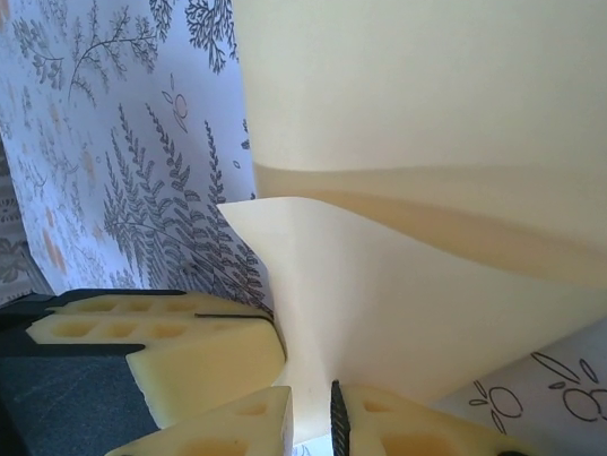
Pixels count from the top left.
### What depth does the camera see the surface at (55, 14) at? Reply in plain English.
Depth: 21.9 cm.

### What is the direct line distance between the surface at (55, 14) and the surface at (278, 381)? Reply in plain English.
~21.0 cm

### quick check: the surface at (6, 102) or the surface at (209, 0) closer to cam? Reply in plain English.
Pretty sure it's the surface at (209, 0).

### The surface at (278, 381) — depth? Reply in plain English.
About 12.9 cm.

### Is the distance from the camera to the surface at (430, 208) smaller than the distance from the camera to the surface at (275, 256)?
yes

